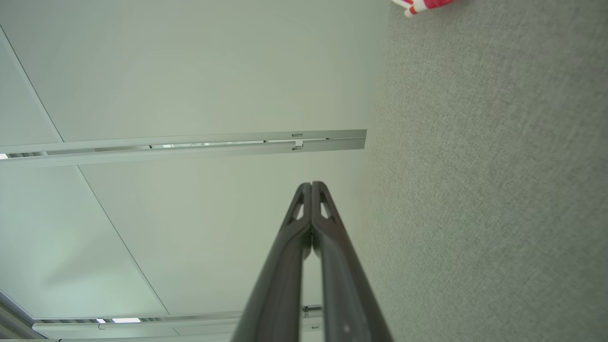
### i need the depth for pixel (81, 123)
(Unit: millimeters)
718 millimetres

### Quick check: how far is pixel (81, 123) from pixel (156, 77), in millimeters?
308 millimetres

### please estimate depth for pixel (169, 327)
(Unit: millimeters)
1287 millimetres

